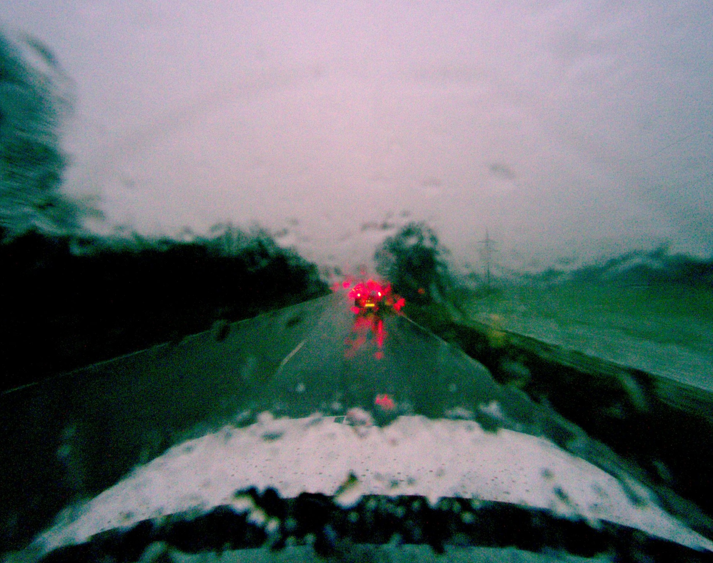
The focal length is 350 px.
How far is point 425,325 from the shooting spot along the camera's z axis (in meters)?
13.6

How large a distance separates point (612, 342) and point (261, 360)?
84.8 feet

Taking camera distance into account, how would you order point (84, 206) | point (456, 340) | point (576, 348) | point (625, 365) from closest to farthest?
point (456, 340) < point (84, 206) < point (625, 365) < point (576, 348)

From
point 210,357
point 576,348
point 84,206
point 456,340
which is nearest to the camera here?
point 210,357

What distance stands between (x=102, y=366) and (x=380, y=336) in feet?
42.9

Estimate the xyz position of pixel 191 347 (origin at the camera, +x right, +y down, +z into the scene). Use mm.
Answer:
(-4299, 1708, 9077)

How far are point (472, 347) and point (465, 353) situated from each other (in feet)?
1.79

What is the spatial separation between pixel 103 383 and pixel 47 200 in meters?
10.7

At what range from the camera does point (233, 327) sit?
42.5ft

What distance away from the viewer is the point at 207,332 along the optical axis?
39.9ft

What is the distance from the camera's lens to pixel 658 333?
2661 cm

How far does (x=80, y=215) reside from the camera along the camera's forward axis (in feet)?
43.9

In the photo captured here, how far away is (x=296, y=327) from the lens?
1342 centimetres

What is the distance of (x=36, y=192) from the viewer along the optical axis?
1182 cm

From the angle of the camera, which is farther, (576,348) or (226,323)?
(576,348)

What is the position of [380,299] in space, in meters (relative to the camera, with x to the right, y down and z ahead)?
(1.28, 0.98, 18.67)

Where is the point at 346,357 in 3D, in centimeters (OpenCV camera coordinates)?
(-21, 161, 736)

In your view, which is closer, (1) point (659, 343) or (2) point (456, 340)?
(2) point (456, 340)

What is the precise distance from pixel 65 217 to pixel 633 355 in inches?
1121

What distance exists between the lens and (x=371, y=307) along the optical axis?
18.6m

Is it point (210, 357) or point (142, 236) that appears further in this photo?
point (142, 236)

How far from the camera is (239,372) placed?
20.7 ft

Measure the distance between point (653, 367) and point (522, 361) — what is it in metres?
15.3
